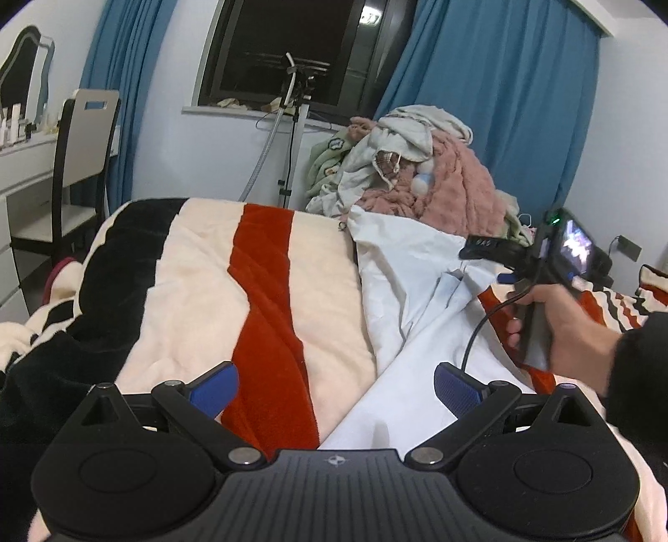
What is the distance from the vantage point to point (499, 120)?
1449 mm

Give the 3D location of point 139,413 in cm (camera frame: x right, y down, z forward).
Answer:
(-6.3, 3.8, 8.0)

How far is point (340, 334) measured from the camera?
33.6 cm

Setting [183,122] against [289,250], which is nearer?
[289,250]

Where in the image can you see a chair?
[79,167]

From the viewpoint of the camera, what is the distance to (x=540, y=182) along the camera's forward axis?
1649mm

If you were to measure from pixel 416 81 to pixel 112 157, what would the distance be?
1644 mm

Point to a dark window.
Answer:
(292, 46)

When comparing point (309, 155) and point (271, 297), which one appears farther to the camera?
point (309, 155)

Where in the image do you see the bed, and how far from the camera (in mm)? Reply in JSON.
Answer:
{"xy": [200, 266], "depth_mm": 326}

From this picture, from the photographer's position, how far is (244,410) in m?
0.208

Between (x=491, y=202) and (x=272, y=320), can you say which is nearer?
(x=272, y=320)

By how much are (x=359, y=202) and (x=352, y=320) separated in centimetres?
92.1

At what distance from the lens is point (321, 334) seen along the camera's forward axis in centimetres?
33.0

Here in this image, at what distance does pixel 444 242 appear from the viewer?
0.528 meters

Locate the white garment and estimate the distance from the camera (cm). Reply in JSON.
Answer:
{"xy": [400, 292], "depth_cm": 40.0}

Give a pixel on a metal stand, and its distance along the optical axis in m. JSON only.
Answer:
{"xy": [295, 143], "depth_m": 1.204}

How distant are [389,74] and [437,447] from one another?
188.8 cm

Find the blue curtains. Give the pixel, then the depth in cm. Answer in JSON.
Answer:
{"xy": [501, 104], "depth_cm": 140.0}

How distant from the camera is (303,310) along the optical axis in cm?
35.7

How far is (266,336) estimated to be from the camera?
0.277 metres

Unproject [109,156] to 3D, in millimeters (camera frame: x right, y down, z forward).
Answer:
(-965, -575, 963)

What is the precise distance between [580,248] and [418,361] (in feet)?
0.764
